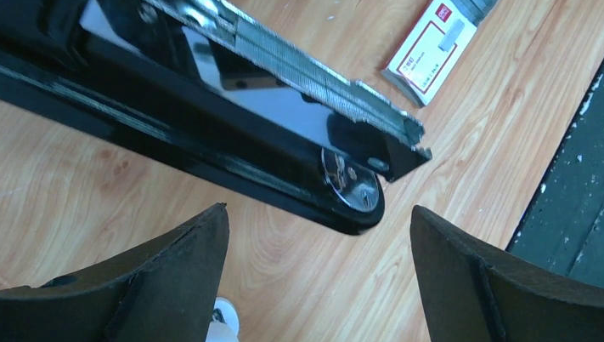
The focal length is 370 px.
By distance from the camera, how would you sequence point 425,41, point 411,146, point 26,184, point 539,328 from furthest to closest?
1. point 425,41
2. point 26,184
3. point 411,146
4. point 539,328

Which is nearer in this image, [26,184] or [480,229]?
[26,184]

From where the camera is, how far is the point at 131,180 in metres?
0.22

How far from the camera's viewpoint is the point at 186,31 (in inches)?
2.98

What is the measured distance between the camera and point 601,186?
29.6cm

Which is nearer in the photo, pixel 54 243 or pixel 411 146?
pixel 411 146

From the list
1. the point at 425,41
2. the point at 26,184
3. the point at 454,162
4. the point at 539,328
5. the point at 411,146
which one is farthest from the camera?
the point at 454,162

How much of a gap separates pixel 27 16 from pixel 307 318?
0.23 m

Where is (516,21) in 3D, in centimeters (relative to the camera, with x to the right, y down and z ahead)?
(16.4, -11.4, 26.9)

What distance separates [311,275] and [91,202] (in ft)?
0.46

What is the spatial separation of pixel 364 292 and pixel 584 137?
22.5 cm

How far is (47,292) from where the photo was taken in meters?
0.06

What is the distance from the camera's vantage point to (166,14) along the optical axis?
0.239ft

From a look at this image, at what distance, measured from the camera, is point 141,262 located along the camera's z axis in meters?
0.09

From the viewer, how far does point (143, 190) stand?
22.0 centimetres

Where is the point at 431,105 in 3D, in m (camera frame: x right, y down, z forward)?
(0.093, -0.047, 0.258)

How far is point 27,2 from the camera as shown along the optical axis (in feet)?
0.22

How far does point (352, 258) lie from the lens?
25.3 centimetres

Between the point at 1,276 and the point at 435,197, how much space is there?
10.62 inches

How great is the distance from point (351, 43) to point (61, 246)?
0.696 ft

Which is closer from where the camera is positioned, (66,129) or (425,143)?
(66,129)

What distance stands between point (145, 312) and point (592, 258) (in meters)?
0.36

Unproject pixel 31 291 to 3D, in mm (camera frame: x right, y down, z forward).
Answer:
(-48, 21, 67)
